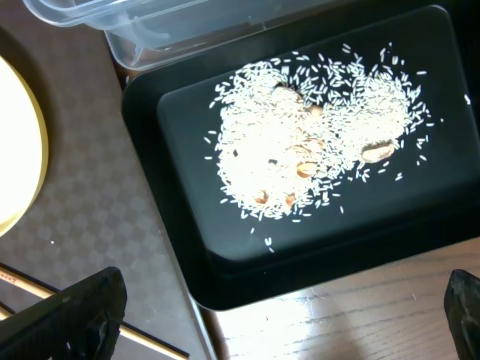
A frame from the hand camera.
**How far forward along the gripper's axis does the black tray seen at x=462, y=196 sit relative to the gripper's fingertips? Answer in cm.**
About 17.3 centimeters.

**How much more forward travel do the fingers need to be level with the yellow plate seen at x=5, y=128? Answer in cm.**
About 18.9 centimeters.

**The black tray sideways from the fingers: how far? Answer in cm.**
15.3 centimeters right.

